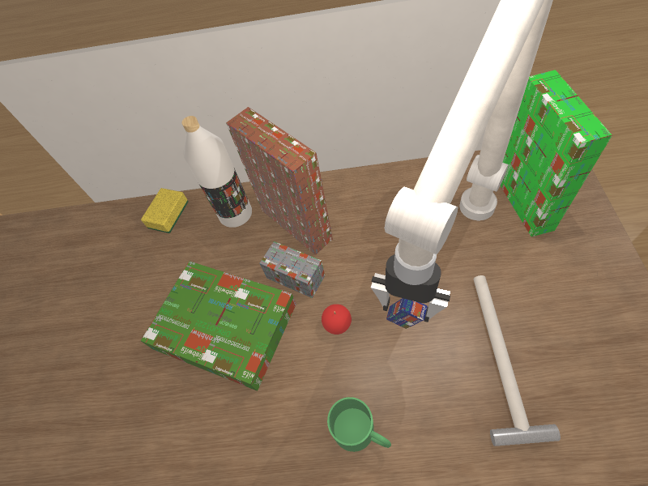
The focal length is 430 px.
(1) Check which of the box at (x=407, y=313) and the spot at pixel (x=306, y=283) is farther from the camera.
Solution: the spot at pixel (x=306, y=283)
(2) The hammer at (x=509, y=382) further away than the spot at pixel (x=238, y=108)? (yes/no)
Solution: no
(3) Depth check: is the spot at pixel (x=421, y=17) in front of the spot at pixel (x=359, y=416) from the camera's point of view? (yes/no)
Solution: no
(4) nearer the camera? the spot at pixel (x=495, y=338) or the spot at pixel (x=53, y=342)
Solution: the spot at pixel (x=495, y=338)
(5) is the sponge at (x=164, y=211) nearer to camera compared to the spot at pixel (x=488, y=292)
(yes/no)
Solution: no
(6) Estimate how far the box at (x=407, y=313) lies from the sponge at (x=164, y=211) in the physical scene.
Solution: 69.2 centimeters
(7) What is the direct line distance between the spot at pixel (x=488, y=292) and the hammer at (x=509, y=382)?
Solution: 18.5 centimeters
